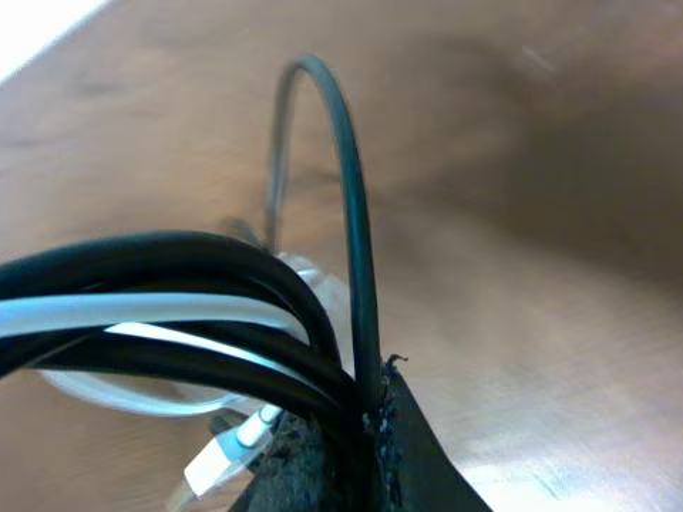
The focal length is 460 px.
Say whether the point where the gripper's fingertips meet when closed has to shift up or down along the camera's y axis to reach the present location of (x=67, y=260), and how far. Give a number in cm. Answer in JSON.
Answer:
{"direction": "up", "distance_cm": 3.4}

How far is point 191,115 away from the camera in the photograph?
1.264 ft

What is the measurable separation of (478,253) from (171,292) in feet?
0.743

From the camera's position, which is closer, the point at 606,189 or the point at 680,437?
the point at 680,437

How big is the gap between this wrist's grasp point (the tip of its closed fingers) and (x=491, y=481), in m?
0.195

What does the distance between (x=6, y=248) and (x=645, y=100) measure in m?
0.542

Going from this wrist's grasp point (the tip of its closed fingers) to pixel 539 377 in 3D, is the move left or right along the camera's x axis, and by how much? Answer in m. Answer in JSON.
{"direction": "right", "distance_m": 0.108}

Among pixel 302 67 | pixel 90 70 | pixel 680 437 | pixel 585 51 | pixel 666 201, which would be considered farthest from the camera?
pixel 90 70

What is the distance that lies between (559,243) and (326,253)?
0.143 meters

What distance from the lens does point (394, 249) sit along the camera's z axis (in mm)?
295

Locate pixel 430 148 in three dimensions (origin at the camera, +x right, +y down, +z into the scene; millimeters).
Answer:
(57, -69, 298)

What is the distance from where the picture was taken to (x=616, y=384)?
0.772 ft

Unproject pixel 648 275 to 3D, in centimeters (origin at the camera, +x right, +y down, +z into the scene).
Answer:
(15.9, 1.0, 23.9)

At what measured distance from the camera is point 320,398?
8.5 cm

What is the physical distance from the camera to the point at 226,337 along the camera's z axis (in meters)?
0.081

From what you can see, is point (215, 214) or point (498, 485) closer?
point (498, 485)

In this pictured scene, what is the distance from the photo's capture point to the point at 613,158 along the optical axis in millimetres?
256

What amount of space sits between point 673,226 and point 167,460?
13.80 inches

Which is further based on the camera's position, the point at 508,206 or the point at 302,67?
the point at 302,67

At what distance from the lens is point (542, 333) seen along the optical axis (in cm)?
25.3

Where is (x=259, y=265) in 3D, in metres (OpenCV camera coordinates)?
(-0.016, 0.002, 0.088)

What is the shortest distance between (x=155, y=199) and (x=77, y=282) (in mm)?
340

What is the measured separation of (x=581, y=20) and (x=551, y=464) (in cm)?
25.6

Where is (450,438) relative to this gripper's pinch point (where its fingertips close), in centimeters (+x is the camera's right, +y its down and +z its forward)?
(6.3, 6.9, 16.6)

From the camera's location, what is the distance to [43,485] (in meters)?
0.370

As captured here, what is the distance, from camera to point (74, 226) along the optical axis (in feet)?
1.363

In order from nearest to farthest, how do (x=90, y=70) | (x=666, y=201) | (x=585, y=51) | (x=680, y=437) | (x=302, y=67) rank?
(x=680, y=437) < (x=666, y=201) < (x=585, y=51) < (x=302, y=67) < (x=90, y=70)
